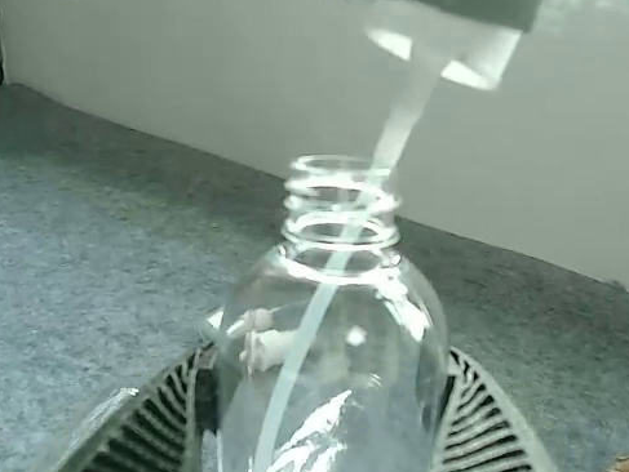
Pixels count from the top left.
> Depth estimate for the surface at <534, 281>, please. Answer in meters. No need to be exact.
0.43 meters
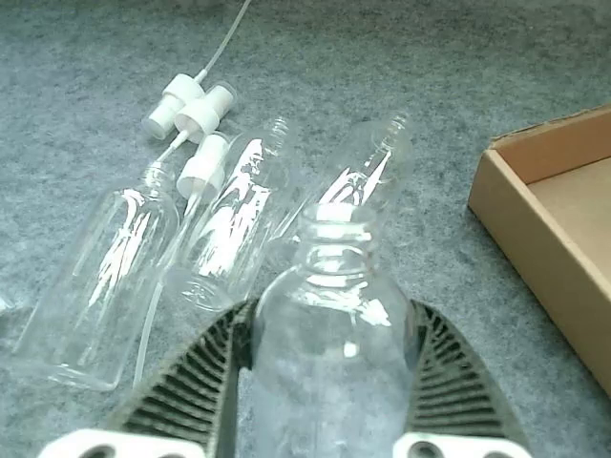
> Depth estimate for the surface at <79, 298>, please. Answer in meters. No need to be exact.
0.21 meters
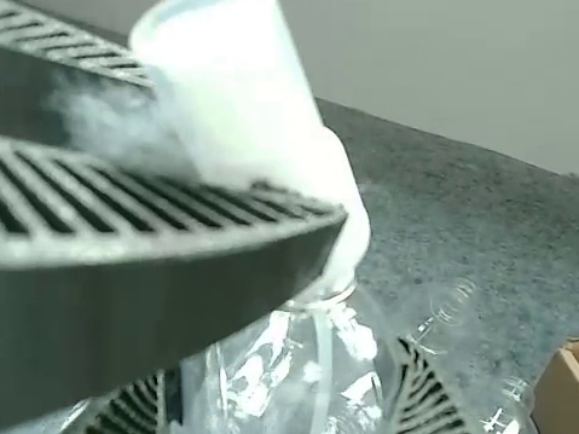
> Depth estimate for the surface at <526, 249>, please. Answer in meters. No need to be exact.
0.34 meters
